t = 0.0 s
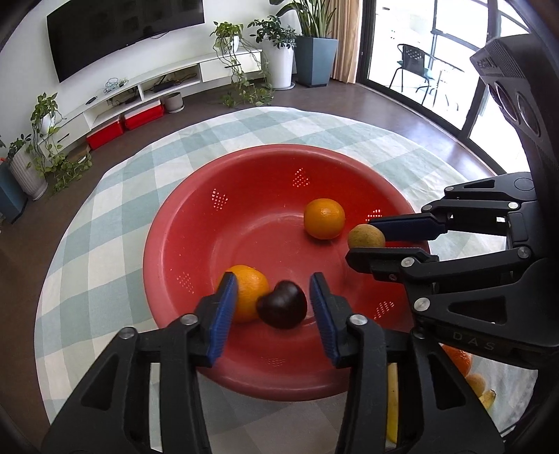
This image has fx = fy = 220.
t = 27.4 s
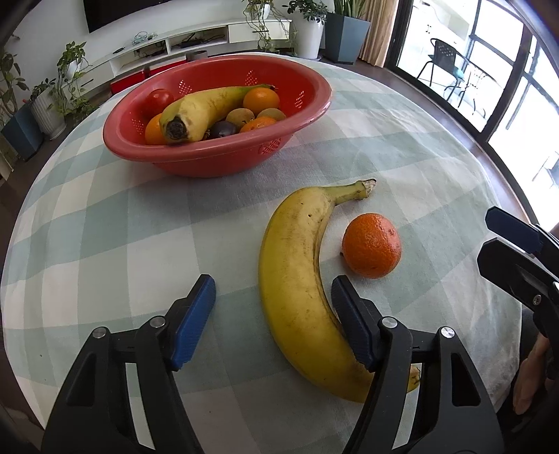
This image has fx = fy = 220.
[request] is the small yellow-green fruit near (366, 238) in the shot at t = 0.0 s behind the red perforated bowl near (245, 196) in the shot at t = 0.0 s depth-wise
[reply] no
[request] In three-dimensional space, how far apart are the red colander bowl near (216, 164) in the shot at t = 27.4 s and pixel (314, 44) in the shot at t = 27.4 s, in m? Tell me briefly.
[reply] approx 2.089 m
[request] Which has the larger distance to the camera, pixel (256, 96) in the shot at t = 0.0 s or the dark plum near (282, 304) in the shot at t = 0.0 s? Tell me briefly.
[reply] I'd go with pixel (256, 96) in the shot at t = 0.0 s.
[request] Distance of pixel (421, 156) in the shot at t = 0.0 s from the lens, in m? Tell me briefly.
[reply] The camera is 0.286 m from pixel (421, 156) in the shot at t = 0.0 s.
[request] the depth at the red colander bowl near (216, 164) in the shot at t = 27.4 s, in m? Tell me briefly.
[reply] 0.133 m or so.
